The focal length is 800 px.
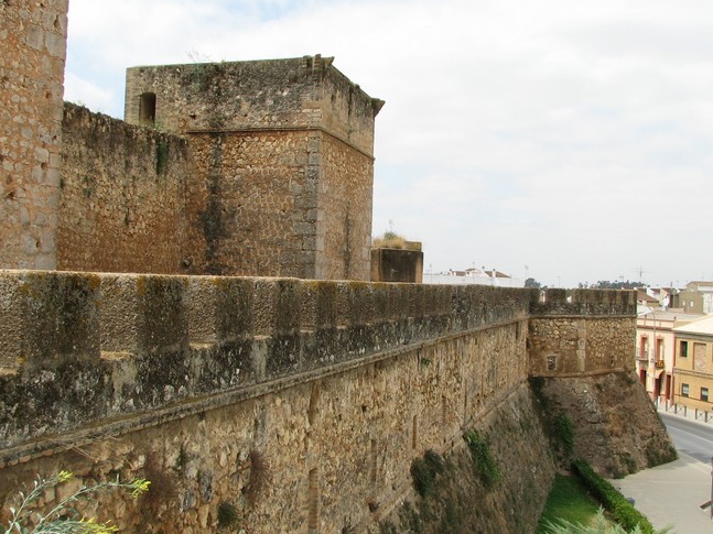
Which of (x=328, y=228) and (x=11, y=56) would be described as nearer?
(x=11, y=56)

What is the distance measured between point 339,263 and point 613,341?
1546 cm

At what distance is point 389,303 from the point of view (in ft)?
30.7

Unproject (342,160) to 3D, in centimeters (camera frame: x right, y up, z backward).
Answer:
(-23, 174, -1307)

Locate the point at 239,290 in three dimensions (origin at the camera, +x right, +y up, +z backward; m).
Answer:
(-0.82, -0.16, -5.61)

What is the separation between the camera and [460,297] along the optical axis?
45.4 feet

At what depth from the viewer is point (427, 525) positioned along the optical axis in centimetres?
1037

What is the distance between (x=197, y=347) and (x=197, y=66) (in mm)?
8359

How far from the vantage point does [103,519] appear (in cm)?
407

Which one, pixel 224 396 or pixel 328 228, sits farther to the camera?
pixel 328 228

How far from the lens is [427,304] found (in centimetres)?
1130

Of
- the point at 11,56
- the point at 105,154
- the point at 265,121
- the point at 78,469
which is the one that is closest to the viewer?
the point at 78,469

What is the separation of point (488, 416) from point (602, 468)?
7836 mm

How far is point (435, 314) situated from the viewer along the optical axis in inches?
466

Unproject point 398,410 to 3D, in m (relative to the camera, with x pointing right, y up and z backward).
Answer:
(0.52, -1.79, -9.98)

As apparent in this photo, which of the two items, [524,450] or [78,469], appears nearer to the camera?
[78,469]

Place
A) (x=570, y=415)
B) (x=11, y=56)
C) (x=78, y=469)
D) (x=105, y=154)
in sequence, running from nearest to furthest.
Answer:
(x=78, y=469) → (x=11, y=56) → (x=105, y=154) → (x=570, y=415)

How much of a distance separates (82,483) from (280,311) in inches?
103

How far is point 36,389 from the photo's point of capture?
3622mm

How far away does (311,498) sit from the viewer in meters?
7.10

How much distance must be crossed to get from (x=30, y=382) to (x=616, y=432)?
22.7m

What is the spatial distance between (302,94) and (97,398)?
871cm

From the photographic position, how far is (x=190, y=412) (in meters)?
4.91
